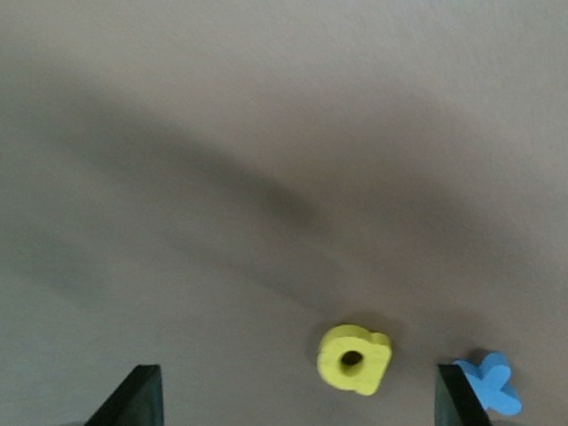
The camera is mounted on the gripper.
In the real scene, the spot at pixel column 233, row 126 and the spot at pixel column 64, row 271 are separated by 9 cm, point to point.
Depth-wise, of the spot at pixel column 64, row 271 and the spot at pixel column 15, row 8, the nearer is the spot at pixel column 15, row 8.
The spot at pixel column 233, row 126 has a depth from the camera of 17 cm.
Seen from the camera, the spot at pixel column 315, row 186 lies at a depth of 17 cm.
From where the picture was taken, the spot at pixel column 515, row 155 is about 16 cm away.
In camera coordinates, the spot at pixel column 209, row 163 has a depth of 18 cm.
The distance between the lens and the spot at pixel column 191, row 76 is 17 cm.
